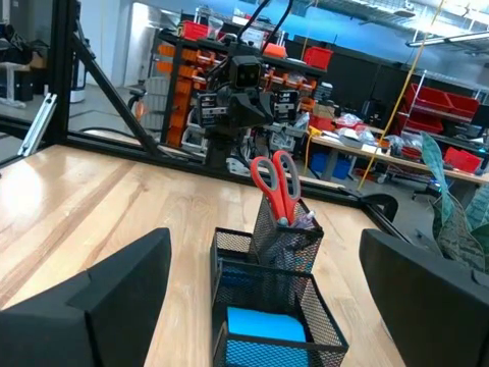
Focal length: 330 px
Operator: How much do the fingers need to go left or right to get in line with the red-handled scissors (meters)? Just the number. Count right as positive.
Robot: 0.051
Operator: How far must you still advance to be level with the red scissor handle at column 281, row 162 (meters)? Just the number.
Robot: 0.318
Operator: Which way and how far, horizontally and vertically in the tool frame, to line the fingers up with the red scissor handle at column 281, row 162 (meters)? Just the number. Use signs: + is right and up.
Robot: (0.054, -0.068)
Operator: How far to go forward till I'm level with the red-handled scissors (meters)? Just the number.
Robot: 0.269
